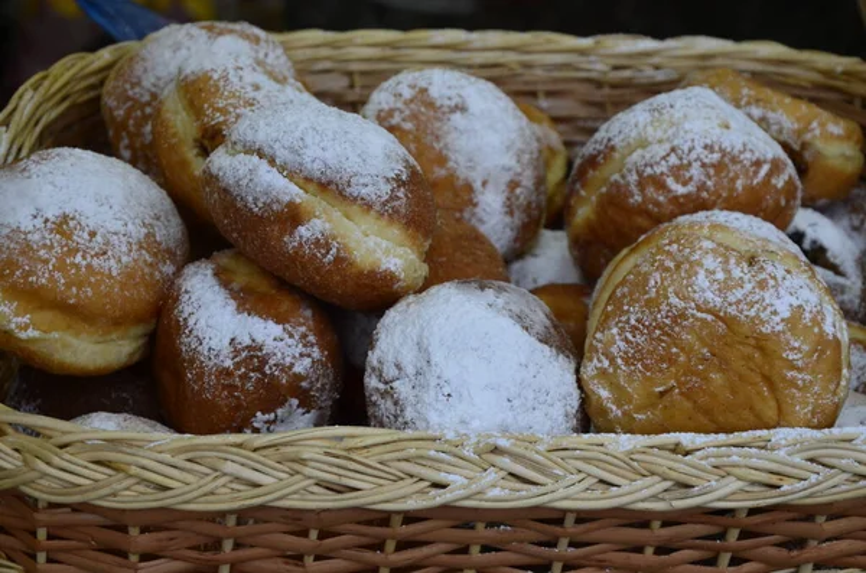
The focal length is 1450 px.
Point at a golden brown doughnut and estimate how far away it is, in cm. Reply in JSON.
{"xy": [713, 332], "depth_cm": 49.3}
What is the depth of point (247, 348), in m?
0.515
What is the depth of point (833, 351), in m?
0.496
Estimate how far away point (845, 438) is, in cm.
46.8
